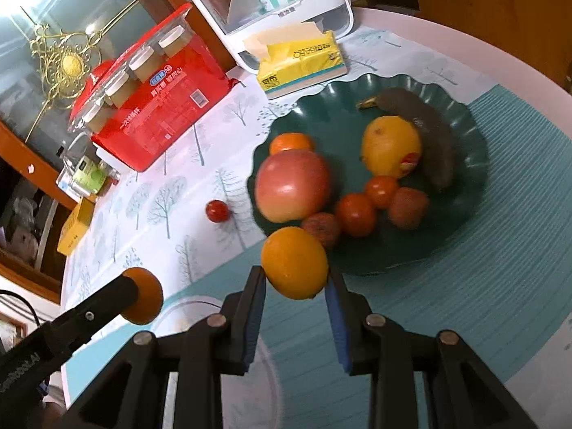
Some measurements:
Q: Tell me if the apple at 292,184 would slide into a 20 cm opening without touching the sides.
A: Yes
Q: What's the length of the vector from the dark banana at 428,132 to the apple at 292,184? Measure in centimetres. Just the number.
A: 12.9
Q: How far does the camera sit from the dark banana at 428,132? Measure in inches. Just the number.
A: 7.4
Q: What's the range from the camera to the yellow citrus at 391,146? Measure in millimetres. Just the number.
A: 177
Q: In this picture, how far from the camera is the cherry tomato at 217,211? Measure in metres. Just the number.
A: 0.272
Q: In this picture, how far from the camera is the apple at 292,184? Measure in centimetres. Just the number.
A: 19.1
